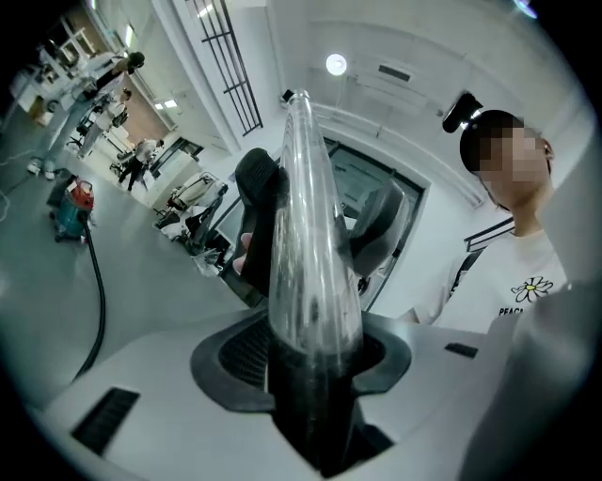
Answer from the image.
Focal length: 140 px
1. I need the actual distance from point (211, 147) to point (248, 297), not the on-screen one. Measure in m.
4.50
2. Can you tell how far point (378, 303) is from the camera in m?
2.12
3. How far does point (423, 226) lie from the point of view of this shot in m?
2.32
4. Which is farther away in this picture, point (403, 172) or point (421, 224)?
point (403, 172)
